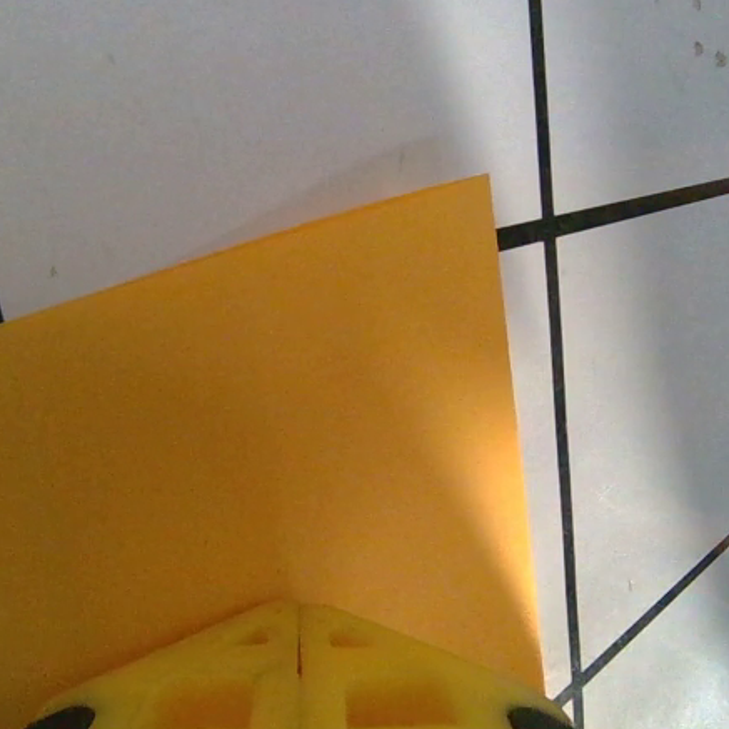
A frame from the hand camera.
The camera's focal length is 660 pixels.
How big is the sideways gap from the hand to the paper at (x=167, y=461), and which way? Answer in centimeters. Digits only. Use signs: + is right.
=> -1.5
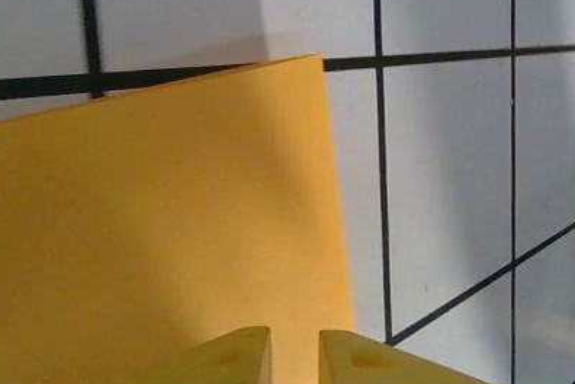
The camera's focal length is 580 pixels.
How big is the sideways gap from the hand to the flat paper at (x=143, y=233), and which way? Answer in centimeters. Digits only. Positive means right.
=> -3.4
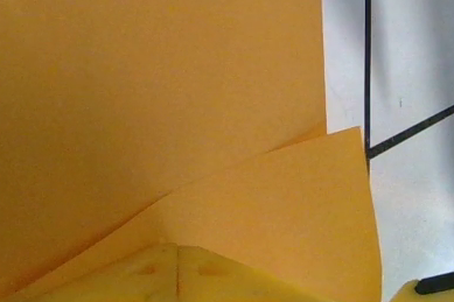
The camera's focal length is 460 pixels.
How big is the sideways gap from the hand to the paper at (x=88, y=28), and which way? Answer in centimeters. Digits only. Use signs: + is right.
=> -1.5
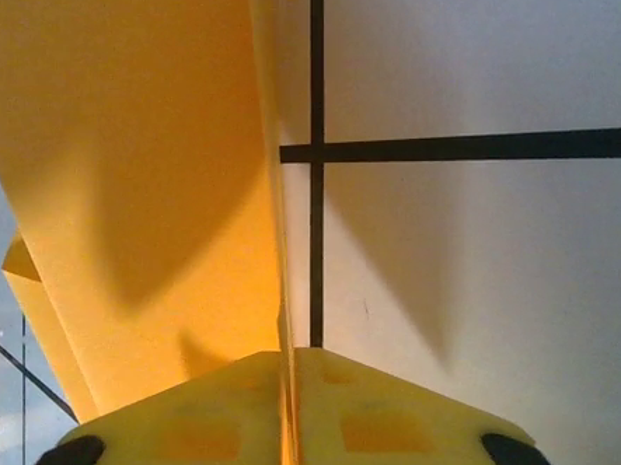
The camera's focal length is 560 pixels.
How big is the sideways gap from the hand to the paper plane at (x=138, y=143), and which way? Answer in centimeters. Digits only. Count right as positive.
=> -2.9
